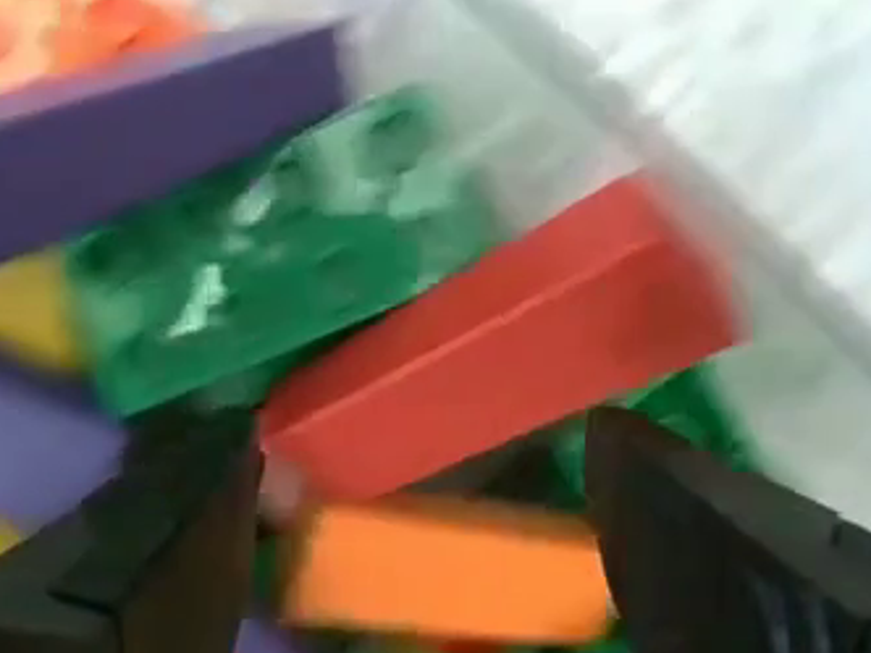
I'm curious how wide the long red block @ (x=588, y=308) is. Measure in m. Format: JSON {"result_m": 0.026}
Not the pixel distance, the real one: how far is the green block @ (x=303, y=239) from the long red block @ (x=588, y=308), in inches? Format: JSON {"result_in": 1.8}
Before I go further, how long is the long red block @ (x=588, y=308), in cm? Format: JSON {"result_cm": 7.3}
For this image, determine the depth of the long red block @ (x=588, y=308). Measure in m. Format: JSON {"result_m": 0.121}
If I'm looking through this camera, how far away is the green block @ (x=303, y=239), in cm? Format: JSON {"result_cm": 13.6}
